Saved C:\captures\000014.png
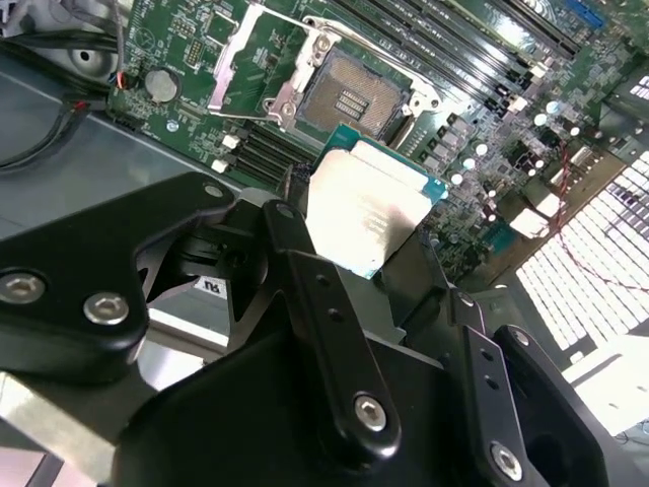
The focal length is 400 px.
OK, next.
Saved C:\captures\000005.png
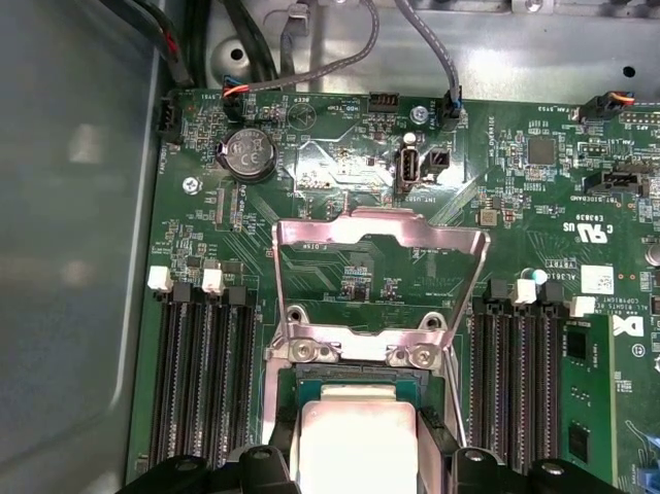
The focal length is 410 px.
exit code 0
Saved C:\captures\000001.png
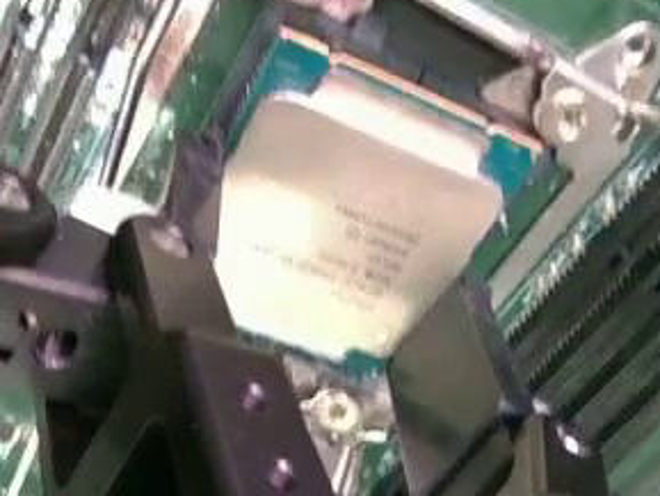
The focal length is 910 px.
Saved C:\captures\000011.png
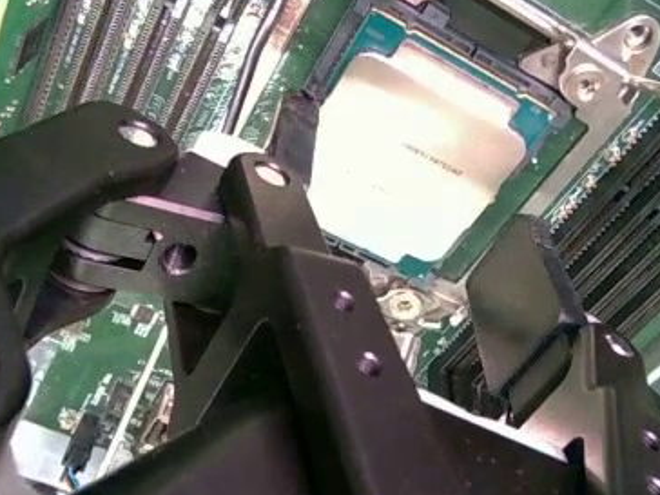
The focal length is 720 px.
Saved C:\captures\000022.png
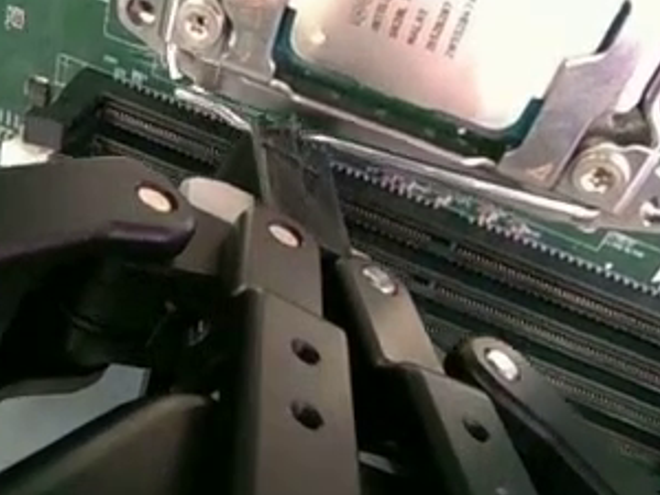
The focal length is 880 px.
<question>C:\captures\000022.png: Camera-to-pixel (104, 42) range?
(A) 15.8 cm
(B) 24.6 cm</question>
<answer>A</answer>
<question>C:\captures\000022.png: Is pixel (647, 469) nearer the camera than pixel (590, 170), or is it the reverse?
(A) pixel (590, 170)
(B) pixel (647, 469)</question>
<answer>A</answer>
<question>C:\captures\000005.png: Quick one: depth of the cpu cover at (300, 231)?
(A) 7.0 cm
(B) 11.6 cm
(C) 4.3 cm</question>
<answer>B</answer>
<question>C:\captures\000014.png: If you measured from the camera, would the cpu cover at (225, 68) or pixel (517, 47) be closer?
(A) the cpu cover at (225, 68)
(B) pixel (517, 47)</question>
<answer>A</answer>
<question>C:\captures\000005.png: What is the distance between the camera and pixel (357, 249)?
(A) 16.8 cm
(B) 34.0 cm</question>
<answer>A</answer>
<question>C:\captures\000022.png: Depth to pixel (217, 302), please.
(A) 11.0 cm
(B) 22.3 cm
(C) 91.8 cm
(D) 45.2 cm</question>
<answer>A</answer>
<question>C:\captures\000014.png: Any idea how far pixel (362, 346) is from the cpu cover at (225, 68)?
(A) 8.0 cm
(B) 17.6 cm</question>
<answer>B</answer>
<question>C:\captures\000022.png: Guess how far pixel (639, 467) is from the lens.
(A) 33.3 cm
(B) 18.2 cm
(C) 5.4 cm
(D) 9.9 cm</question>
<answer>B</answer>
